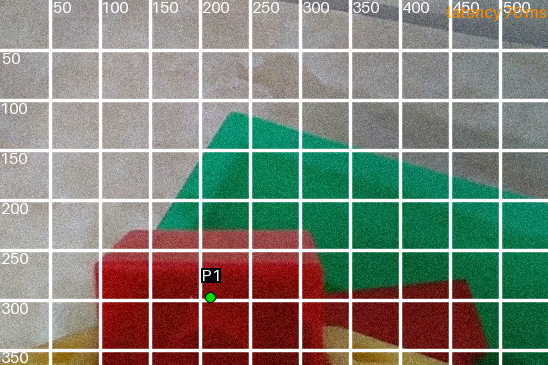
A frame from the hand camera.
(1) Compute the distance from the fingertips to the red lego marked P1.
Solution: 23 mm
